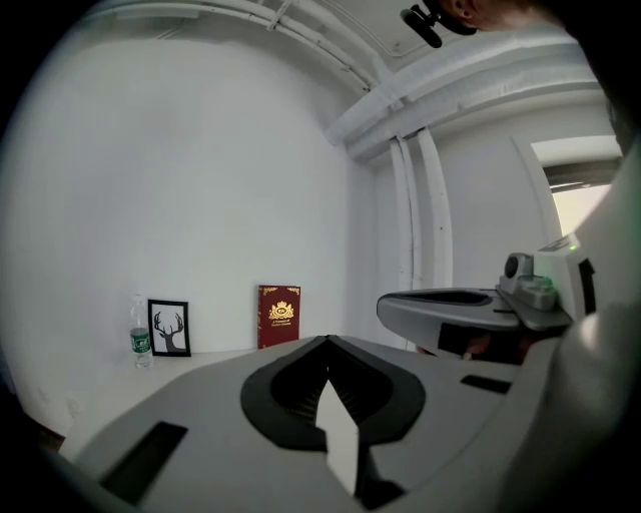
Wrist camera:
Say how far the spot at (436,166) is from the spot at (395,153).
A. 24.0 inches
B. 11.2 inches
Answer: B
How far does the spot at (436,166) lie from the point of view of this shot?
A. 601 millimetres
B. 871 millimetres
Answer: A
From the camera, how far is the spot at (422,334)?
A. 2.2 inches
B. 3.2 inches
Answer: B
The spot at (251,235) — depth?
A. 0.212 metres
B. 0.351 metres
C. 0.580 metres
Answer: C
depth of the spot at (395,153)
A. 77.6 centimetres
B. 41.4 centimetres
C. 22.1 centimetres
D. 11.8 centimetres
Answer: A
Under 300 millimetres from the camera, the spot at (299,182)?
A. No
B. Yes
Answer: A
